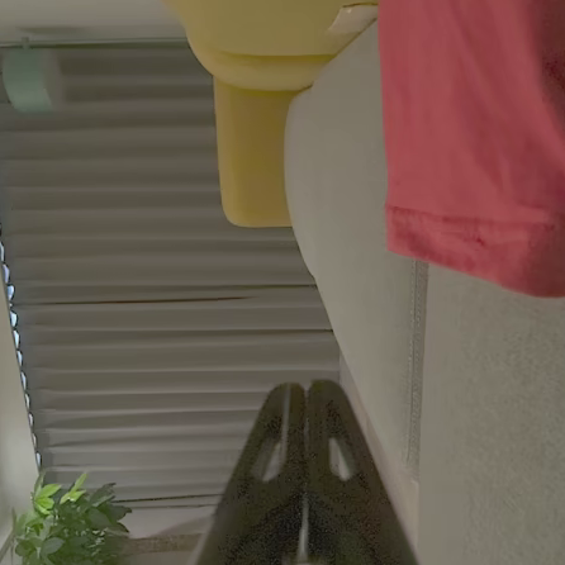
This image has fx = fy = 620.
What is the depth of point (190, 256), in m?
3.930
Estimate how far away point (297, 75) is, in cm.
174.2
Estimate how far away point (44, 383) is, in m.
4.141
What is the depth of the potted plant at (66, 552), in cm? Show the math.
Real span ≈ 63.0 cm
Endpoints: (13, 556), (126, 549)
Span in pixels = sqrt((126 - 13)^2 + (556 - 549)^2) = 113 px
Depth = focal length * real span / span in pixels = 620 * 63.0 / 113 = 345.7 cm
